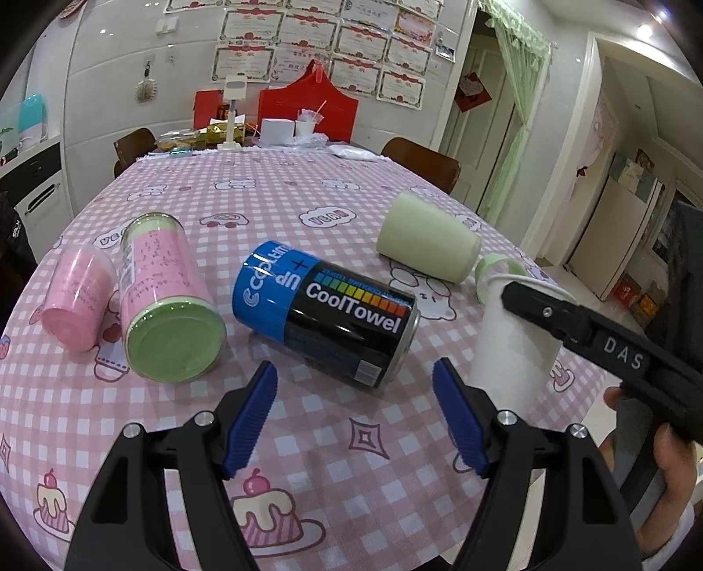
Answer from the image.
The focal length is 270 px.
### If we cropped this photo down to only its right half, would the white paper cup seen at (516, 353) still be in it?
yes

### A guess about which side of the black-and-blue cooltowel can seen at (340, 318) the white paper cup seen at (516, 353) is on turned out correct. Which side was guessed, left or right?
right

